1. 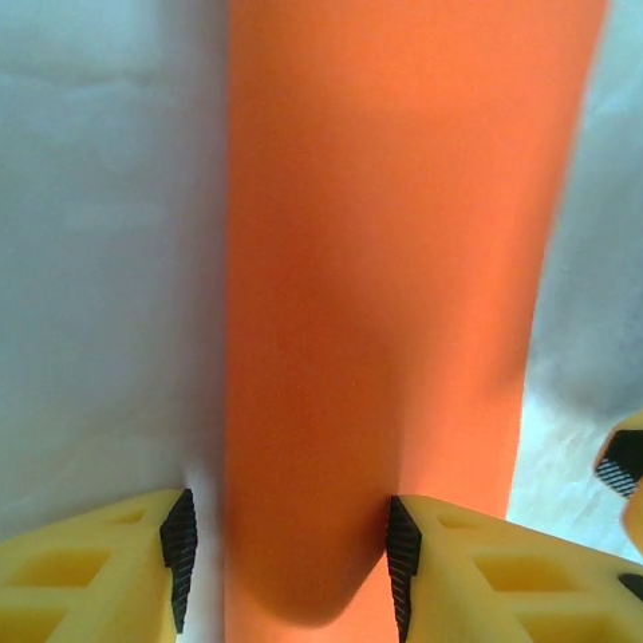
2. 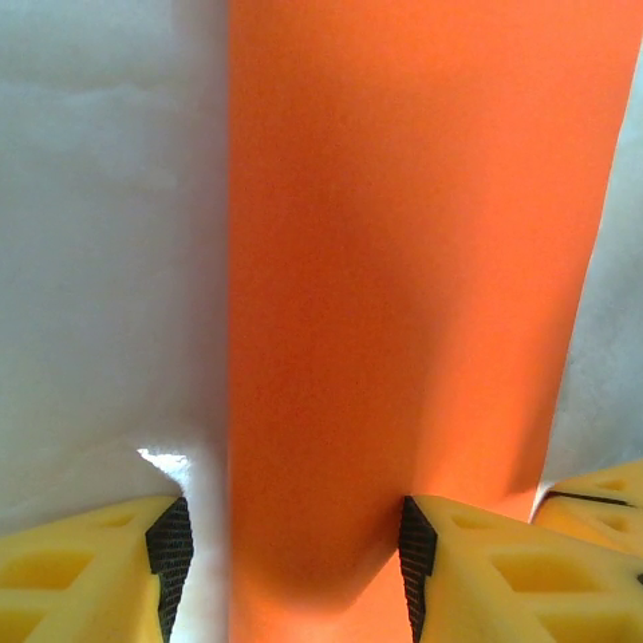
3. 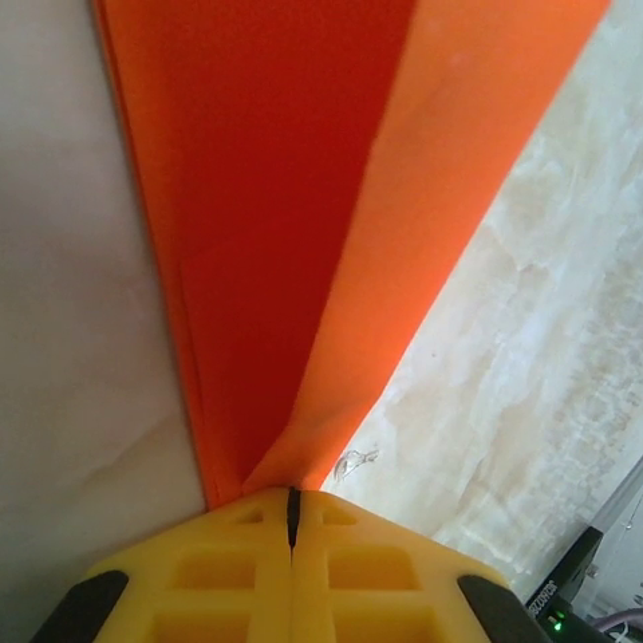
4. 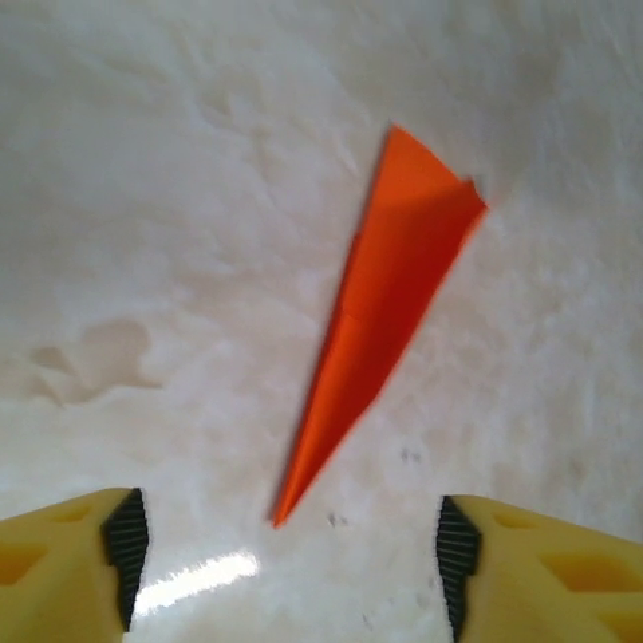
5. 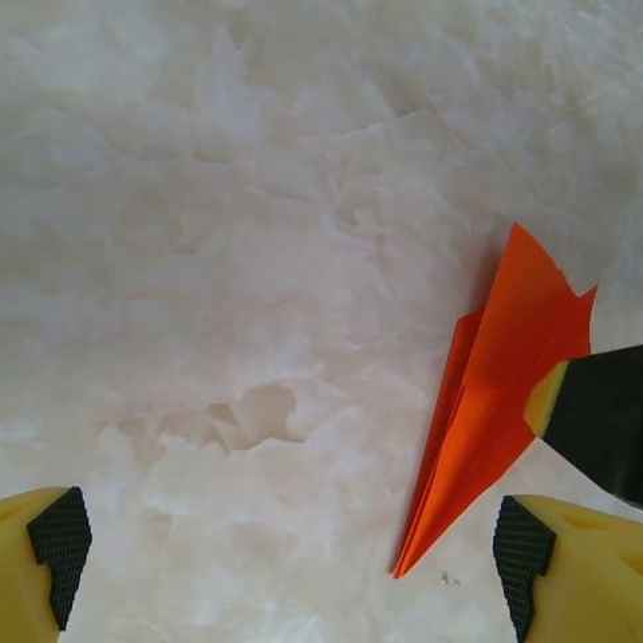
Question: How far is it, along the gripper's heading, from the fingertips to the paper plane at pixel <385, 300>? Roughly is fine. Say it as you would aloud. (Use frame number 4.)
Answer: One hundred sixty-six millimetres

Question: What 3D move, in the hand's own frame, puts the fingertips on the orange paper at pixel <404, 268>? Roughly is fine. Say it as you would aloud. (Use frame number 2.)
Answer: Right by twenty millimetres, then up by forty millimetres, then forward by nineteen millimetres

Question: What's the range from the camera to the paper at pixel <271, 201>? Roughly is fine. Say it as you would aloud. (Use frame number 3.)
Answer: Sixty-five millimetres

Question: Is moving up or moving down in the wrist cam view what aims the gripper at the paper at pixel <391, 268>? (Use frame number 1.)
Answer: Up

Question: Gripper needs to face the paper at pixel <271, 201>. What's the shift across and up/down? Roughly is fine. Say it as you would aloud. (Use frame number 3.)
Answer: Left by three millimetres, then up by fifty-seven millimetres

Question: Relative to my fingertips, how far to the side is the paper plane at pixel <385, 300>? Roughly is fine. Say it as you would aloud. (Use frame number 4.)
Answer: Right by forty-five millimetres

